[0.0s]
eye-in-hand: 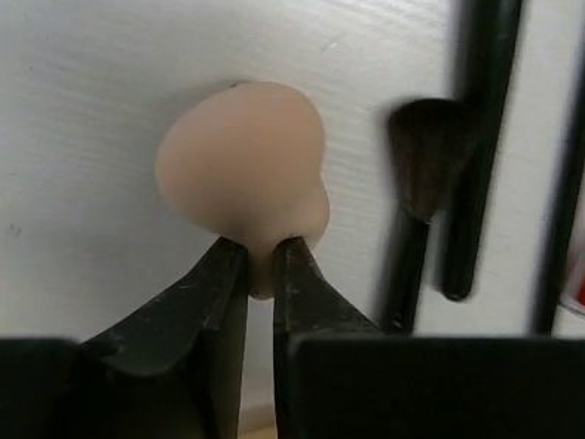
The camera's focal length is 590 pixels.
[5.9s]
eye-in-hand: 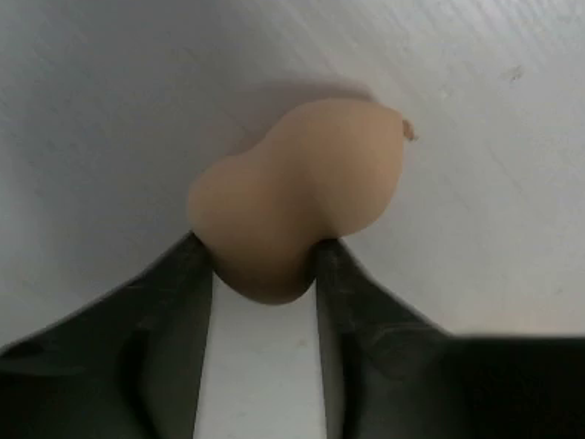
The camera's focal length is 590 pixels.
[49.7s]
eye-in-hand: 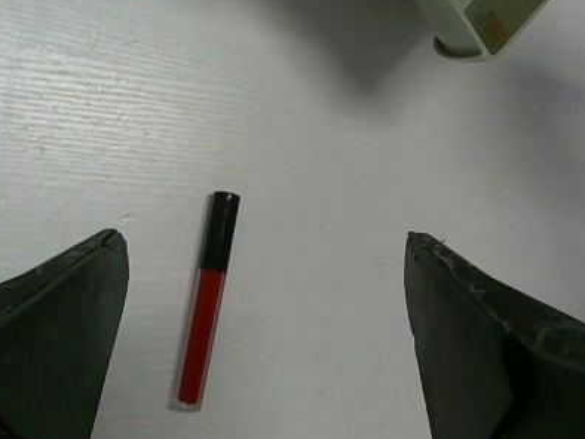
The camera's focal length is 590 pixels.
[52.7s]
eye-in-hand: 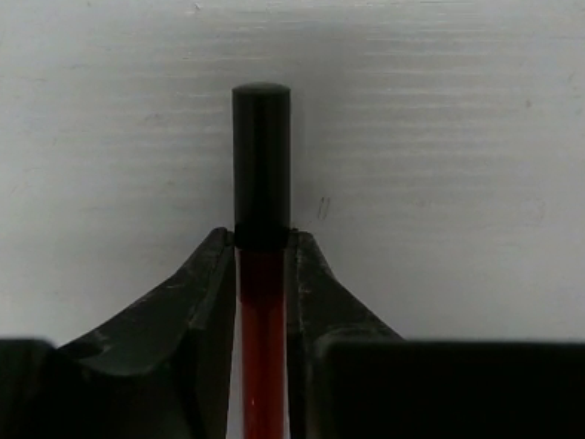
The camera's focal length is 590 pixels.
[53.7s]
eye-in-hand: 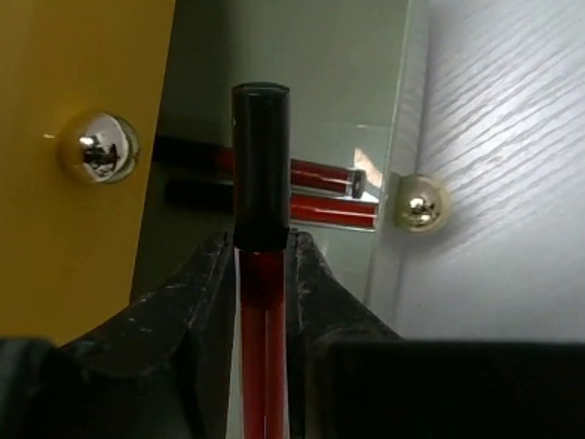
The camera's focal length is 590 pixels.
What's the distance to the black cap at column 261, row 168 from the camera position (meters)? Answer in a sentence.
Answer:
The black cap at column 261, row 168 sits about 0.130 metres away.
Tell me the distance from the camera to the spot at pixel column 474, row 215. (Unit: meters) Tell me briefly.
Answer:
Close to 0.266 metres.
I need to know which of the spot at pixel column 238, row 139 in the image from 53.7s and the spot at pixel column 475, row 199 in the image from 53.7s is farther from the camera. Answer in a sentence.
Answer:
The spot at pixel column 475, row 199 in the image from 53.7s is deeper.
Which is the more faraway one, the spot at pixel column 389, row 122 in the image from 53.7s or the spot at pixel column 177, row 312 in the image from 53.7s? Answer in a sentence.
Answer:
The spot at pixel column 389, row 122 in the image from 53.7s lies farther out.
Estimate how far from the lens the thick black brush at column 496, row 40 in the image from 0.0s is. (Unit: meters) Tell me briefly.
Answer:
Approximately 0.151 metres.
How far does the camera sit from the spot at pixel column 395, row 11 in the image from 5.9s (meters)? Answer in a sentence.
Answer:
I'd say 0.133 metres.
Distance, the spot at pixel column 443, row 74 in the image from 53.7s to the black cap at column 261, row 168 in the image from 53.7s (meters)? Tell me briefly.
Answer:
About 0.171 metres.
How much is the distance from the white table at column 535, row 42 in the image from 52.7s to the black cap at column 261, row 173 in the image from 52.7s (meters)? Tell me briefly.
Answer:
Roughly 0.073 metres in a straight line.
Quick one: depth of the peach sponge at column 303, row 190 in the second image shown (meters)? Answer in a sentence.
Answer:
It's about 0.127 metres away.
